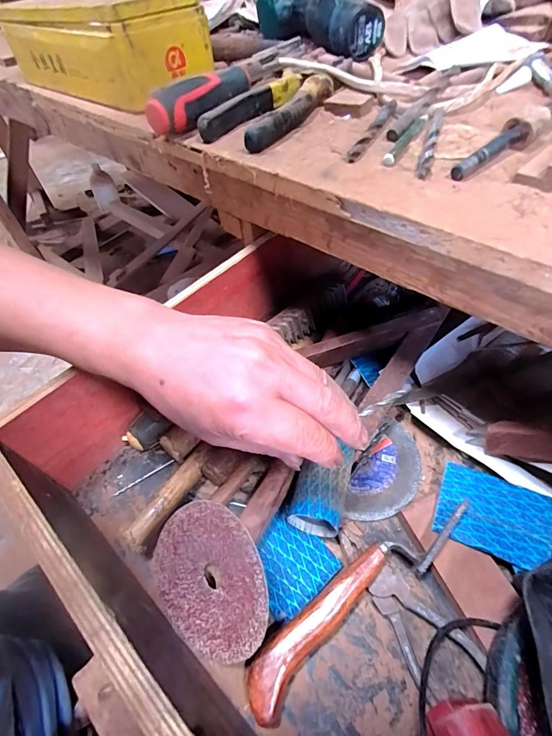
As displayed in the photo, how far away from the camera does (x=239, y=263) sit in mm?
344

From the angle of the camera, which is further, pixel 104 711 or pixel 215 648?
pixel 215 648

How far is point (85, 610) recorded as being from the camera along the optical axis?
0.175 m

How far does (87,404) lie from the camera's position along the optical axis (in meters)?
0.290

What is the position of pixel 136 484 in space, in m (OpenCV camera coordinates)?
(-0.122, 0.102, 0.322)

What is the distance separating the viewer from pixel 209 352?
20.5 cm

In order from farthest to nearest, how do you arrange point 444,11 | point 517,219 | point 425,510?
point 444,11
point 425,510
point 517,219

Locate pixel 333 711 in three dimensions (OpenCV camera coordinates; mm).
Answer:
(35, 208, 223)

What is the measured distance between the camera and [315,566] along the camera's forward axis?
0.267 m

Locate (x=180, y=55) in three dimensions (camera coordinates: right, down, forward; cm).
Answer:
(-9.1, -29.7, 34.9)

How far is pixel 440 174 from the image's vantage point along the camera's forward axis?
24.5 centimetres

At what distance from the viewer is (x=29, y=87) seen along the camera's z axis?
0.433 meters

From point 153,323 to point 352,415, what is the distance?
13.3 centimetres

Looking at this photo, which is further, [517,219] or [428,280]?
[428,280]

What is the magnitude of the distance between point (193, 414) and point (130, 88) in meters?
0.326

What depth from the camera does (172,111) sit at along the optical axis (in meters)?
0.288

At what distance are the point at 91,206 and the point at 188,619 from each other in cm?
177.7

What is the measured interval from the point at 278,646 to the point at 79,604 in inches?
4.95

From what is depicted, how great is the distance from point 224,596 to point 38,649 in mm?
254

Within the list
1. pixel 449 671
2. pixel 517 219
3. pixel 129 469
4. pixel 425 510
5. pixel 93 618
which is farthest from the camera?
pixel 129 469

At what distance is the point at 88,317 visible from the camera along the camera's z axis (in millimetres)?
226

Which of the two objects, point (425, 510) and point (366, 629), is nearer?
point (366, 629)

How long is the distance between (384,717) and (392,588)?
0.068 metres
